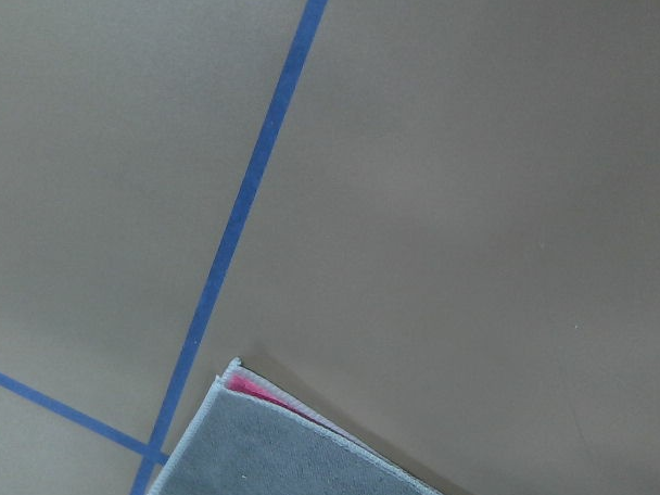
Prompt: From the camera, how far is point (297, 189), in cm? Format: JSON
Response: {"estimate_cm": 29.0}

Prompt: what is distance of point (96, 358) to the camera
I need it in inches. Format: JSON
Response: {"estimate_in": 13.5}

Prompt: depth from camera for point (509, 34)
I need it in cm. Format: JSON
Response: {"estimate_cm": 25.2}

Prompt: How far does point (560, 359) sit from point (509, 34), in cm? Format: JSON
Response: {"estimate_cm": 18.0}

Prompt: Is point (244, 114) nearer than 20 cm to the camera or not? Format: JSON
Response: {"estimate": false}

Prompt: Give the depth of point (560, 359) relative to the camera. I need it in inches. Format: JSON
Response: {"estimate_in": 11.3}

